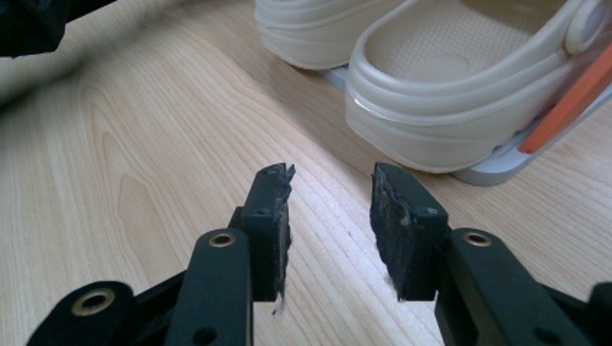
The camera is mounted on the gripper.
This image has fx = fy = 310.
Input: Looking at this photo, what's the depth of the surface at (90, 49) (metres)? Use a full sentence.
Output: The surface at (90, 49) lies at roughly 0.354 m from the camera.
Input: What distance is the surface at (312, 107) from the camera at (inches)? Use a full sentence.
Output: In this image, the depth of the surface at (312, 107) is roughly 9.2 in.
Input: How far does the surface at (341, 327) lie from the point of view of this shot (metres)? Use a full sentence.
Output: The surface at (341, 327) appears at a camera distance of 0.145 m.
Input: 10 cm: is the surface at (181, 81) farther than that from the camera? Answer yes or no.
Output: Yes
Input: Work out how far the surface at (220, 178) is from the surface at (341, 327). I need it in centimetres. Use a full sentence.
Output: The actual distance between the surface at (220, 178) and the surface at (341, 327) is close to 12.0 cm.
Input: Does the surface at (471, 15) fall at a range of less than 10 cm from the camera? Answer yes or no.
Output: No
